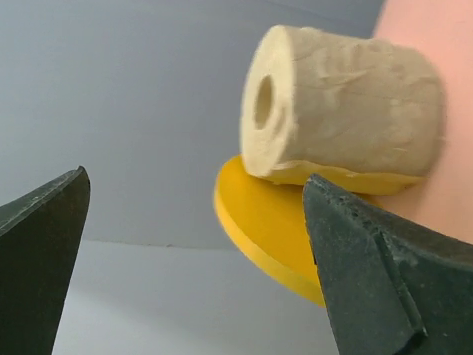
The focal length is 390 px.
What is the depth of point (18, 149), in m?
0.616
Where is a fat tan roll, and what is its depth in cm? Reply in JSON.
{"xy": [349, 107], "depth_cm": 24.5}
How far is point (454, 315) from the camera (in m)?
0.061
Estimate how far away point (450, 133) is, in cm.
25.5
